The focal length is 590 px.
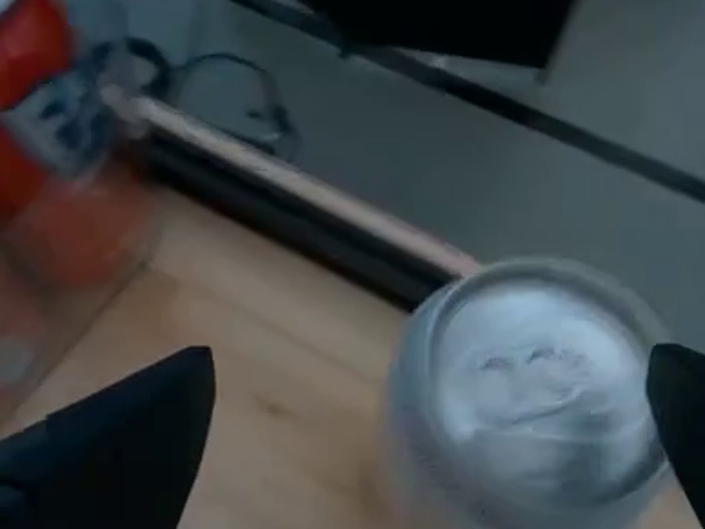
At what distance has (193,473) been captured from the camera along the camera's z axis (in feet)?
0.322

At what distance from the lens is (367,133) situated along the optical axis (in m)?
1.464

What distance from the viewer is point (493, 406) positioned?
11.5 centimetres

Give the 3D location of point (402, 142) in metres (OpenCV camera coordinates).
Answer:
(0.123, -0.299, 1.452)

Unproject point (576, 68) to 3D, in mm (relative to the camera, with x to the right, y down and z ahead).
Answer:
(593, -519, 1547)

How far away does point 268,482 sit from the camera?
0.224 meters

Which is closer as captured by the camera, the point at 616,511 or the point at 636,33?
the point at 616,511

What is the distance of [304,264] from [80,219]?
9.6 centimetres

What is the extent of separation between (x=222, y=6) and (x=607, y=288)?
1731 millimetres

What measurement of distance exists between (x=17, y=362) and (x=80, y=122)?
0.330ft

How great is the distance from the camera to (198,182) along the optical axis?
27.9cm

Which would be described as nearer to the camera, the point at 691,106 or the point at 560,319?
the point at 560,319

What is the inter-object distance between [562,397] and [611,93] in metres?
1.598

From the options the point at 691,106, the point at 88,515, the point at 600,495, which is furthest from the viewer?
the point at 691,106

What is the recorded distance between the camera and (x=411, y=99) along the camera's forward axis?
152.7cm

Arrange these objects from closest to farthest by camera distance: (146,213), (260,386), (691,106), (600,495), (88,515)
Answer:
1. (88,515)
2. (600,495)
3. (260,386)
4. (146,213)
5. (691,106)

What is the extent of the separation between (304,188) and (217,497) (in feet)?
0.454

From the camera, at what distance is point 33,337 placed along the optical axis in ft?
0.768

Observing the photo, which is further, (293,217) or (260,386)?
(293,217)

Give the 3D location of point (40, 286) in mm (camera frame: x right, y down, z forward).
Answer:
(-117, 8, 223)

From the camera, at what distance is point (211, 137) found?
0.959 feet

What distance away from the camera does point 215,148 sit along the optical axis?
28.7 centimetres
